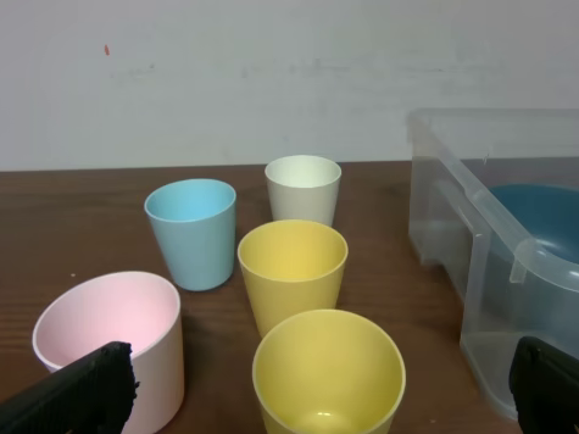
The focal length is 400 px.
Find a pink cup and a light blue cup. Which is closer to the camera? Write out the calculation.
Pink cup: at (121, 306), depth: about 25.8 cm
Light blue cup: at (191, 206), depth: about 36.4 cm
Compare the depths: 25.8 < 36.4
Answer: pink cup
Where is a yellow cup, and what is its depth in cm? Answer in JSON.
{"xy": [291, 251], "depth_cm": 31.8}
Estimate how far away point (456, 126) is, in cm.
38.9
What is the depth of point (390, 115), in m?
0.58
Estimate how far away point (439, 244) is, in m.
0.37
